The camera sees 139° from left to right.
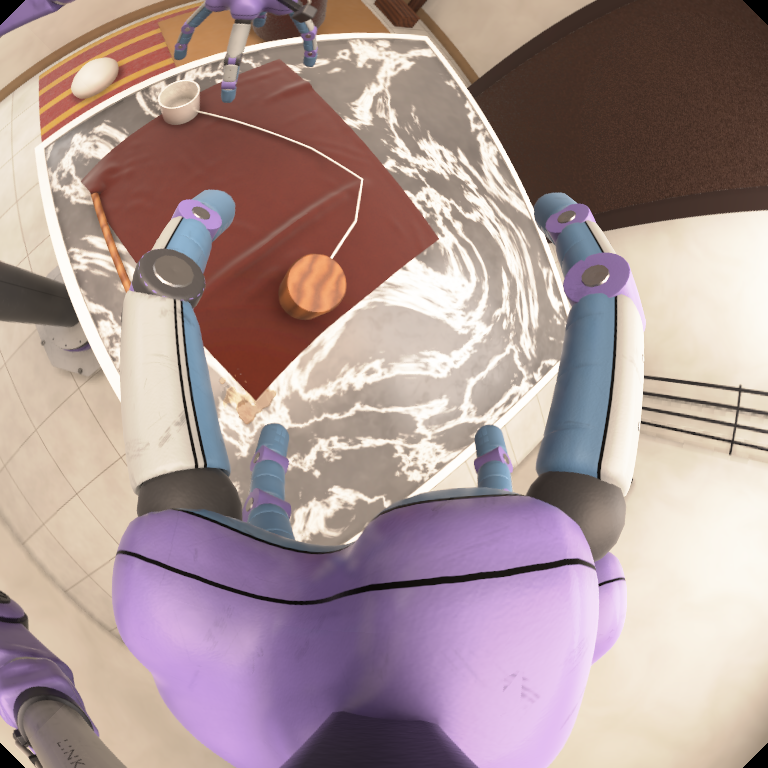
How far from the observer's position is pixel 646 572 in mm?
1012

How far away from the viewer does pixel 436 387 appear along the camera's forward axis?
2.268ft

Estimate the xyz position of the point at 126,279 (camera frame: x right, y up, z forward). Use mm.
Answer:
(-439, 178, 394)

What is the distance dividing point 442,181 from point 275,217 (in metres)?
0.41

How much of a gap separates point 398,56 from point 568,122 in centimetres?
116.4

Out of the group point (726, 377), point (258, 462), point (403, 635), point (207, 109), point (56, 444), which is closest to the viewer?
point (403, 635)

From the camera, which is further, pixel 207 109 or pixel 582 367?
pixel 207 109

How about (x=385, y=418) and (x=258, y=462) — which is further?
(x=385, y=418)

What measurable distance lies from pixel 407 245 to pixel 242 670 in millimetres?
684

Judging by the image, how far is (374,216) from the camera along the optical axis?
0.58 metres

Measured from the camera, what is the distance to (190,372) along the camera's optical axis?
0.06m

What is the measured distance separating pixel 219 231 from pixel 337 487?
22.87 inches

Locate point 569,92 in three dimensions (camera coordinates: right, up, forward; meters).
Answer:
(0.949, 1.491, 0.920)

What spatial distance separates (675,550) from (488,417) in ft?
4.93

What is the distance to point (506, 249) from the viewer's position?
742 mm

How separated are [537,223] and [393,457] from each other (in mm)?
596

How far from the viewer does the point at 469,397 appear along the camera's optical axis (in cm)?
73.5

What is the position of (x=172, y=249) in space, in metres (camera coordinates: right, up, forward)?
(-0.063, 0.040, 0.074)

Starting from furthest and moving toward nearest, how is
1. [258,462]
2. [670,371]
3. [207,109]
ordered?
1. [670,371]
2. [207,109]
3. [258,462]

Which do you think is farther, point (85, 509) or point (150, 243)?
point (85, 509)

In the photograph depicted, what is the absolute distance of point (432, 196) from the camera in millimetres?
635

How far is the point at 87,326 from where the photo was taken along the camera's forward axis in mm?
375

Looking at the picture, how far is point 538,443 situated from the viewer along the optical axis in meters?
2.02
